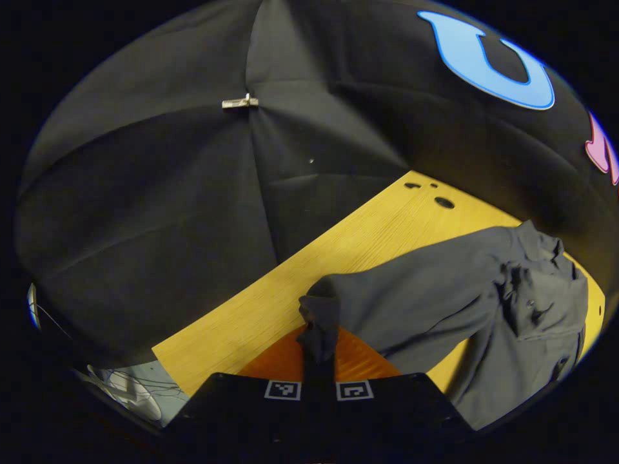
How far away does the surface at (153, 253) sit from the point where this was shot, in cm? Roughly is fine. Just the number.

45

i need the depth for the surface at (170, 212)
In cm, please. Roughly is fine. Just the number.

45

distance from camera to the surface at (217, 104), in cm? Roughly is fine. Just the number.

39

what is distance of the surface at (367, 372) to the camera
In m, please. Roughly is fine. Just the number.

0.08

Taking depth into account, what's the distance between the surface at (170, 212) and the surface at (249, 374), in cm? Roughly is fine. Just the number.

52

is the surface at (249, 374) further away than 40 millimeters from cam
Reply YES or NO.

YES

